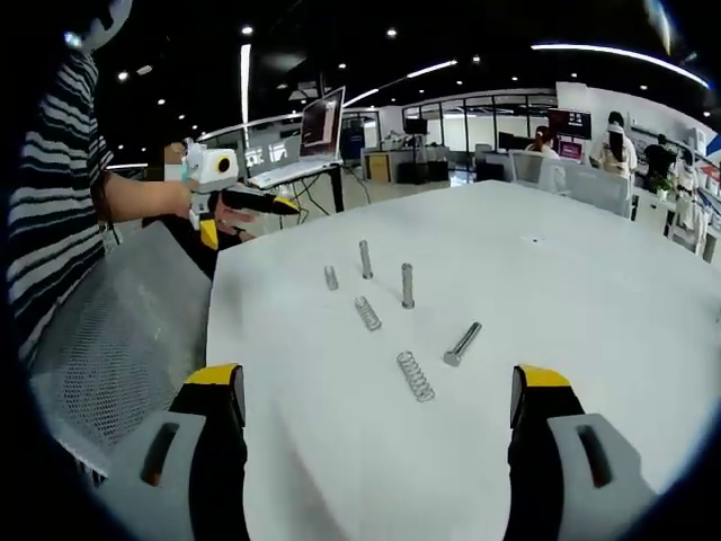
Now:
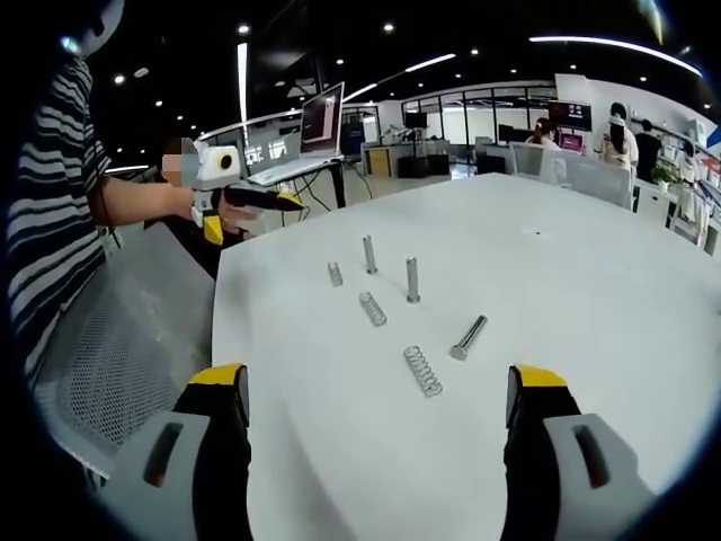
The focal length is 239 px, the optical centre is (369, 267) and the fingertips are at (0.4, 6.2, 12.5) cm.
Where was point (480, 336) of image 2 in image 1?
[474, 343]
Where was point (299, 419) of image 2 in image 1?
[293, 420]
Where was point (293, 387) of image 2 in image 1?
[287, 388]
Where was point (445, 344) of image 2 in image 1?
[438, 350]
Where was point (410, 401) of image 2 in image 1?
[403, 406]
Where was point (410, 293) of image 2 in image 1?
[405, 299]
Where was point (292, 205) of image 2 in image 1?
[288, 209]
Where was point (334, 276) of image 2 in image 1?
[329, 280]
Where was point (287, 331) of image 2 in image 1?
[282, 334]
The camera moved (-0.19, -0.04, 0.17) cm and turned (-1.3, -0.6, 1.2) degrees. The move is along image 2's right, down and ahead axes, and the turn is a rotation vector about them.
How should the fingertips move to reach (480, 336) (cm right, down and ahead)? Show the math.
Same point in image 1: (474, 343)
Lens distortion: too large to triangulate
Depth by eye ≈ 21.9 cm
Right of the camera ≈ 11.3 cm
Down from the camera ≈ 7.1 cm
Offset = (right, down, depth) - fingertips = (11.3, 7.1, 21.9) - (0.4, 6.2, 12.5) = (10.9, 0.9, 9.4) cm
Is that point where the fingertips would close? no
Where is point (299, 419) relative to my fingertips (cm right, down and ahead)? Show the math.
Same point in image 1: (293, 420)
Lens distortion: too large to triangulate
Depth by eye ≈ 16.7 cm
Right of the camera ≈ -6.0 cm
Down from the camera ≈ 13.0 cm
Offset = (right, down, depth) - fingertips = (-6.0, 13.0, 16.7) - (0.4, 6.2, 12.5) = (-6.4, 6.8, 4.2) cm
Is that point where the fingertips would close? no
